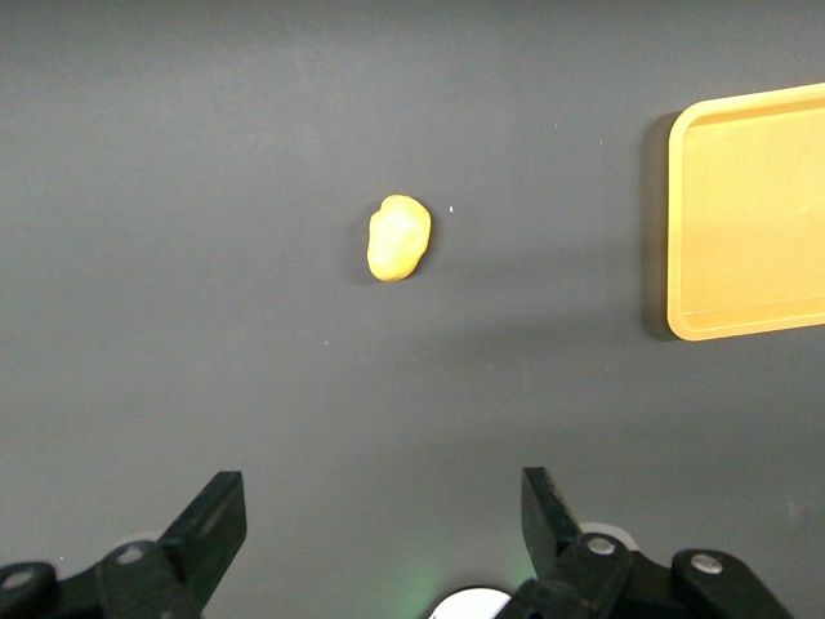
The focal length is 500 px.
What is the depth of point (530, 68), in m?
0.524
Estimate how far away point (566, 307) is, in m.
0.603
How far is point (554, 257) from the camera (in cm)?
58.5
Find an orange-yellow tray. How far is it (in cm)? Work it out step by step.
Position in the image: (745, 225)
Edges: (746, 96), (746, 333)
Apparent size = 333 - 96 = 237 px
Physical size ≈ 26.2 cm
Depth = focal length * physical size / apparent size = 500 * 26.2 / 237 = 55.3 cm
